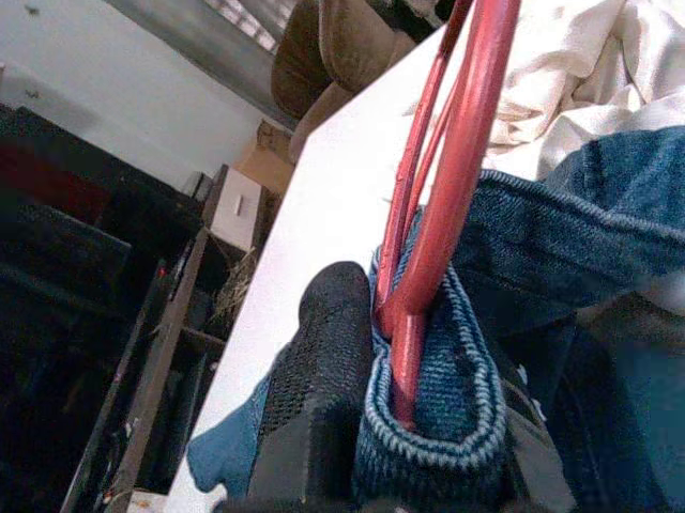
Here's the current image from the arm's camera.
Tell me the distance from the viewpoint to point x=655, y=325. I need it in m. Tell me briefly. Close to 0.15 m.
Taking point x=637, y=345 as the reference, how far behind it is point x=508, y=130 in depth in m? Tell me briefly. Just about 0.06 m.
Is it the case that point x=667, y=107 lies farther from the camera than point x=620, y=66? No.
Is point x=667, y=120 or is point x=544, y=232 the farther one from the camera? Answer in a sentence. The farther one is point x=667, y=120.
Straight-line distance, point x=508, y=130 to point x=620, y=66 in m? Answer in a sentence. It comes to 0.05 m.
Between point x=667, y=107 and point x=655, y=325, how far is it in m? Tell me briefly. Estimated: 0.08 m.
